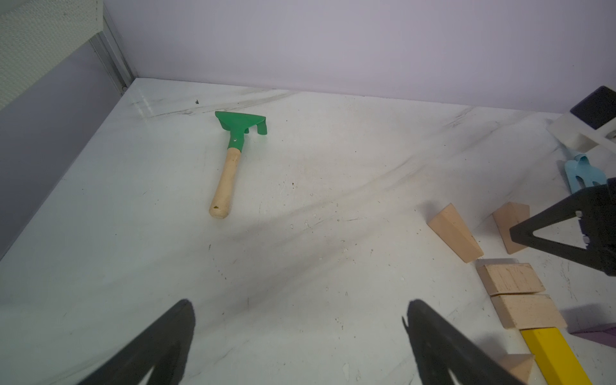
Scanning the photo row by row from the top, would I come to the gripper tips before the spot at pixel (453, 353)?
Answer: yes
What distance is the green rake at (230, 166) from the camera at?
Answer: 27.5 centimeters
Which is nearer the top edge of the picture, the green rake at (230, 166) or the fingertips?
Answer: the green rake at (230, 166)
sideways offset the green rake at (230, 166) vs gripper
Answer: 9.3 centimeters to the left
